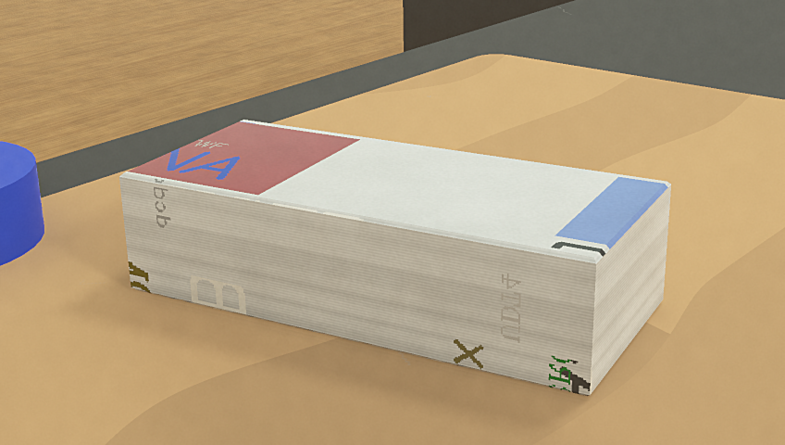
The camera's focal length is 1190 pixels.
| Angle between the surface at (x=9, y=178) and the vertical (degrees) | 89° |
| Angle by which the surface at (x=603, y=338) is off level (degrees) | 90° |
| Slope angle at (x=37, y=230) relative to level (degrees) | 90° |
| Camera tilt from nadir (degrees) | 69° |
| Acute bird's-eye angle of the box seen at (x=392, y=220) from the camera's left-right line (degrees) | 28° |
